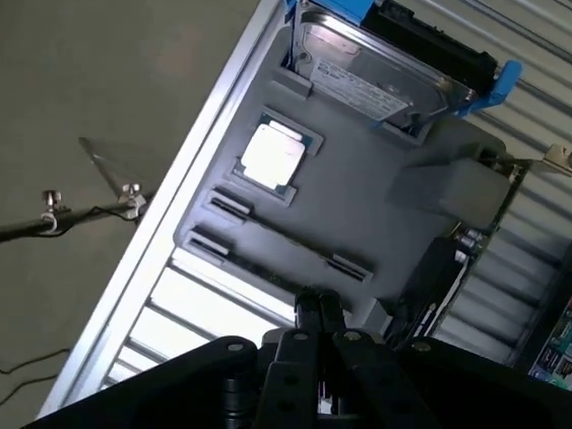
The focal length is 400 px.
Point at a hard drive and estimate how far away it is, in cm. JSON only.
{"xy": [393, 68], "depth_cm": 19.4}
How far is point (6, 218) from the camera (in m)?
1.233
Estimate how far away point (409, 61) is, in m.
0.186
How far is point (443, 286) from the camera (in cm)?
26.3
